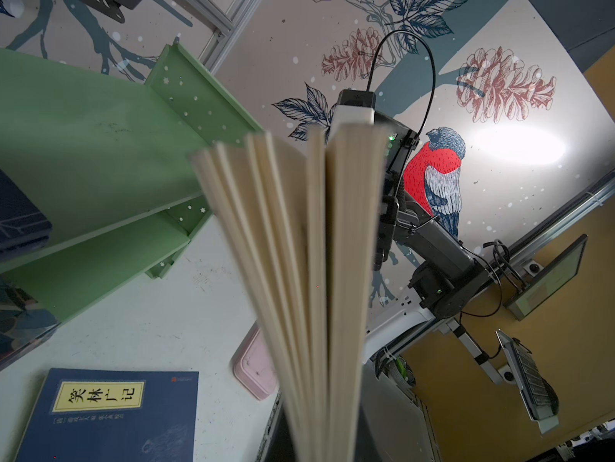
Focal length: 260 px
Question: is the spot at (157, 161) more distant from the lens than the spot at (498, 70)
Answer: No.

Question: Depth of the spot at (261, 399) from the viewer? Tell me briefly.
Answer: About 52.3 cm from the camera.

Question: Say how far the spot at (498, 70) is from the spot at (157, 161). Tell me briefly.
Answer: About 77.5 cm, straight-line.

